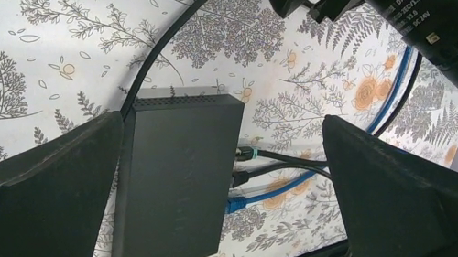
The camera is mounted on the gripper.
Query: Is moving left what the blue plug @ (237, 204) must do to come in line with the stationary gripper? True or false?
Result: True.
Query: Tell me the move, in the camera's own directions (left/right, up/down, forward/back), that brings the box @ (223, 130) to where the blue plug @ (237, 204) is.
Result: 0.015 m right, 0.083 m down and 0.054 m forward.
